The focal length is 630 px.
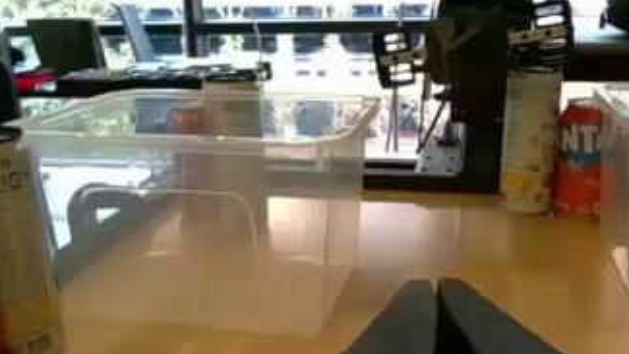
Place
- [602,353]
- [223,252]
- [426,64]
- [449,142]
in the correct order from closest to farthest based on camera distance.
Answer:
[602,353] → [223,252] → [426,64] → [449,142]

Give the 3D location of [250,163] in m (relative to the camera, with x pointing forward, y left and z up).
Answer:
(0.416, 0.041, 0.009)

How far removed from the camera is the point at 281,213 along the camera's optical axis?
426 millimetres

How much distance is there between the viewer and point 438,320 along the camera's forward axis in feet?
0.284

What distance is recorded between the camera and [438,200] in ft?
2.291

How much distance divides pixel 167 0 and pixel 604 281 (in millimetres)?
3220

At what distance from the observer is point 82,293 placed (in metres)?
0.498

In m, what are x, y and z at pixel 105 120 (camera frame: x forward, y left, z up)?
(0.582, 0.188, 0.050)

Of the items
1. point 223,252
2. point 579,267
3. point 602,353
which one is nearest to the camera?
point 602,353

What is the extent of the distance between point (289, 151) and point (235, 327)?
0.145 metres

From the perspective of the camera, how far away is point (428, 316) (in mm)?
87

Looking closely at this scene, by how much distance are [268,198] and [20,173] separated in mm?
155

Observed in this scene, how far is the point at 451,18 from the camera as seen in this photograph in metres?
0.559

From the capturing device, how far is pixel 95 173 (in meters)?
0.448

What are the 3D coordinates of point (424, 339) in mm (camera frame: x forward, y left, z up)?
(79, -14, -21)

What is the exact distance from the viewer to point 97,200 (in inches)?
18.05

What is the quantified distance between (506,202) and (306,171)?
0.345m

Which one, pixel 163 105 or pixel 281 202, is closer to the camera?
pixel 281 202

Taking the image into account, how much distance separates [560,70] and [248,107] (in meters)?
0.321

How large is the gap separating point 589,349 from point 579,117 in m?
0.314

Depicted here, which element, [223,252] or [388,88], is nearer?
[223,252]

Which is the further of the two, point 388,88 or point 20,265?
point 388,88

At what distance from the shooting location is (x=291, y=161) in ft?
1.338
